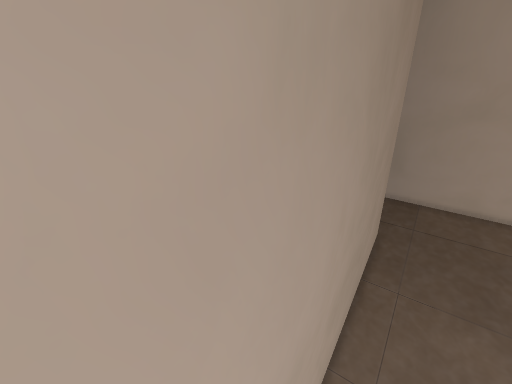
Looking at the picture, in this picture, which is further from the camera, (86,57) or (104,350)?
(104,350)

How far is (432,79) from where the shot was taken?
109.2 centimetres

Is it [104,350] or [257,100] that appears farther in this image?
[257,100]

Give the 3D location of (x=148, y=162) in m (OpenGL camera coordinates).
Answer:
(-0.051, 0.014, -0.122)

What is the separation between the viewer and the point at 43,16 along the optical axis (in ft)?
0.26

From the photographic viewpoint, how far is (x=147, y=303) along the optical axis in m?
0.14

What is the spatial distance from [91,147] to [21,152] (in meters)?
0.02

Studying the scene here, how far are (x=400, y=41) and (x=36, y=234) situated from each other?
29.39 inches

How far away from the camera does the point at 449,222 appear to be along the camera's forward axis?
1313mm

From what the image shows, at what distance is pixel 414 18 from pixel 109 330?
36.20 inches

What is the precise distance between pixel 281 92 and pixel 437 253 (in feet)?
4.34

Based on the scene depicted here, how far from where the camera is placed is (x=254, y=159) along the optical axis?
0.20 meters

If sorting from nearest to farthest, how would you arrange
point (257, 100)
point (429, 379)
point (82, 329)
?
point (82, 329) → point (257, 100) → point (429, 379)

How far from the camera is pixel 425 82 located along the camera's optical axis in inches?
43.75

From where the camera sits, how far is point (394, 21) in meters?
0.49

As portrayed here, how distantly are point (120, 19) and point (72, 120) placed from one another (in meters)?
0.04

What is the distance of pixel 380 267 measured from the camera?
1.16m

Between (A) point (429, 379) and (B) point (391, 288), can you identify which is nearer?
(A) point (429, 379)

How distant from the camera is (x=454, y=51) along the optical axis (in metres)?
1.00

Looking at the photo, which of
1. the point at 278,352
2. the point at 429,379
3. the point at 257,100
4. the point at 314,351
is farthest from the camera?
the point at 429,379

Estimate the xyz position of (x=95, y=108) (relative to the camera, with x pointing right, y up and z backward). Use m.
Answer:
(-0.061, 0.032, -0.098)

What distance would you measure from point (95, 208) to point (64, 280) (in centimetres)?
3.1

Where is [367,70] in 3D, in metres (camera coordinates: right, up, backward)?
(0.180, 0.196, -0.412)
